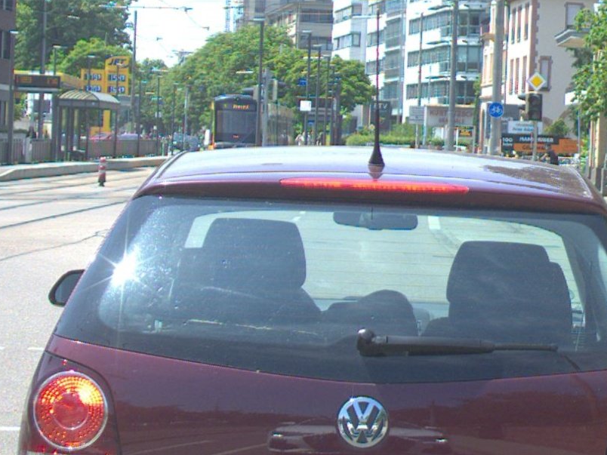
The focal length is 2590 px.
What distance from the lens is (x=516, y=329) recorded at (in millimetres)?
5819

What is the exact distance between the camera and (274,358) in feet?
19.0

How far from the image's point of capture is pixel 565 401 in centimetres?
543

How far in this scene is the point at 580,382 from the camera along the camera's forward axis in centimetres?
538

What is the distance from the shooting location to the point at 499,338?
5779mm

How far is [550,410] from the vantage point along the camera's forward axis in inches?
216

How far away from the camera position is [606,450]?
544 centimetres

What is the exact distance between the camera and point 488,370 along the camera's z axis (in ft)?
17.6
